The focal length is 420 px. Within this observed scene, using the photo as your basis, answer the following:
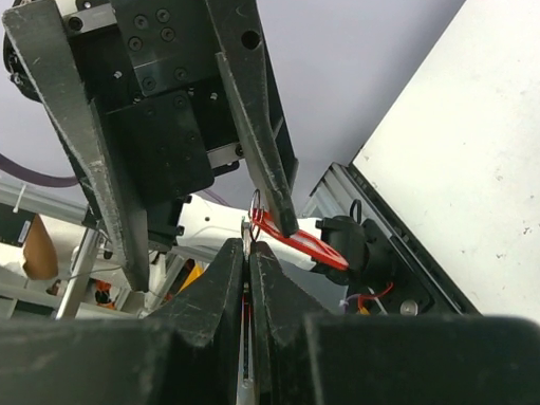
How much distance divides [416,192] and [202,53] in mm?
548

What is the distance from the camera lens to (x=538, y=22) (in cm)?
57.5

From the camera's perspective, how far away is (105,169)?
14.4cm

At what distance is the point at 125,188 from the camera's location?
0.159 metres

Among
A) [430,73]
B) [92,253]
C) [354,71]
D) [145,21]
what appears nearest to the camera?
[145,21]

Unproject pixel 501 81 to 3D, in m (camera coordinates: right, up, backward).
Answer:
(0.329, 0.172, -0.596)

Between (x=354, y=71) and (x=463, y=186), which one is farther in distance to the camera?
(x=354, y=71)

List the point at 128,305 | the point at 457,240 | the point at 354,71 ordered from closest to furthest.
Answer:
the point at 457,240, the point at 354,71, the point at 128,305

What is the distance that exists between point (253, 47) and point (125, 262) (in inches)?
3.84

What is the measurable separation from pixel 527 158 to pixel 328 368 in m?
0.589

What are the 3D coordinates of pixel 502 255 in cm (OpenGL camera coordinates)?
(28.2, -6.4, -51.4)

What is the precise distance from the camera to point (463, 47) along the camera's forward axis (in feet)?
2.227

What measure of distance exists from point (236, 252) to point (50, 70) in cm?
10.4

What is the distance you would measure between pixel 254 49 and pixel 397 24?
2.212ft

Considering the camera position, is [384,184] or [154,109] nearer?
[154,109]

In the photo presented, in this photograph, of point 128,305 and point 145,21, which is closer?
point 145,21

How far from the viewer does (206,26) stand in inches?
7.18

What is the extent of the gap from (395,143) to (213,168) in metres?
0.592

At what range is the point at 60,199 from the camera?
2.517 ft

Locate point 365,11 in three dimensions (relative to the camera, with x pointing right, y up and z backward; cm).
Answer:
(16.4, 33.2, -71.7)

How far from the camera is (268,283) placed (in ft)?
0.330

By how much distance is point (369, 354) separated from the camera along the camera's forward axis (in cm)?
3.3

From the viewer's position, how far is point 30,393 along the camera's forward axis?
0.098ft
